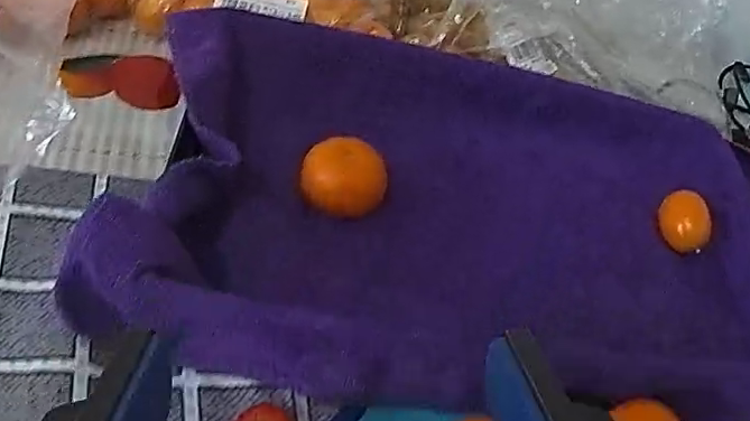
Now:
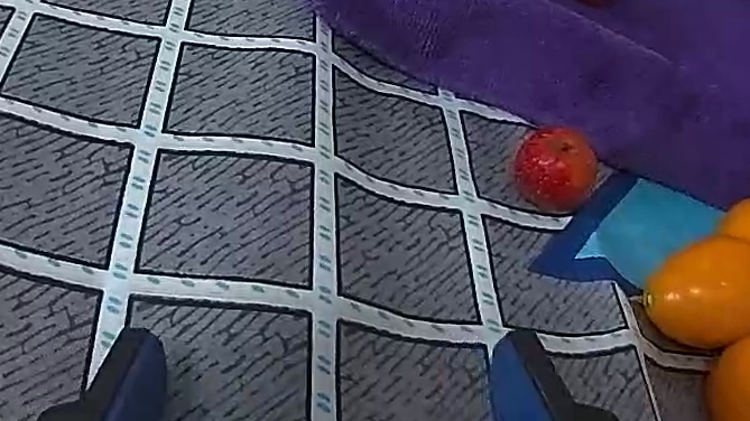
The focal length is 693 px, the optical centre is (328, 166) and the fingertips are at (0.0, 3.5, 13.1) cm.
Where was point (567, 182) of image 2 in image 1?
out of view
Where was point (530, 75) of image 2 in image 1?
[245, 355]
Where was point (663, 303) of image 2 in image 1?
out of view
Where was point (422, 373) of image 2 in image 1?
out of view
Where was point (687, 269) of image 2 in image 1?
out of view
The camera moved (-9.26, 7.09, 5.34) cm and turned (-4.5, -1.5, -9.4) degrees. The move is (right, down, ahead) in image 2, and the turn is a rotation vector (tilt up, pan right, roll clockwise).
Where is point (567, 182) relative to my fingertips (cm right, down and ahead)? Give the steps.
Match in image 1: out of view, so can't triangulate
Estimated depth ≈ 17.6 cm
Right of the camera ≈ 6.3 cm
Down from the camera ≈ 0.4 cm
Offset = (right, down, depth) − fingertips = (6.3, 0.4, 17.6) − (0.0, 3.5, 13.1) = (6.3, -3.1, 4.5) cm
Between the fingers? no
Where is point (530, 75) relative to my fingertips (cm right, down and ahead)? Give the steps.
Match in image 1: (245, 355)
Lens distortion: small
Without the rotation = (245, 355) rotated by (4.5, 1.5, 9.4) degrees = (240, 283)
Shift in x = 240 − 530 = -290 px
Pixels from centre = 240 − 328 = -88 px
Depth = (focal length × move right − pixels from centre × move ahead) ÷ shift = (693 × (-9.26) − (-88) × 5.34) ÷ (-290) = (-6417.18 − (-469.92)) ÷ (-290) = -5947.26 ÷ (-290) = 20.5 cm
Right of the camera ≈ 6.2 cm
Down from the camera ≈ -2.8 cm
Offset = (right, down, depth) − fingertips = (6.2, -2.8, 20.5) − (0.0, 3.5, 13.1) = (6.2, -6.3, 7.4) cm
Between the fingers? no
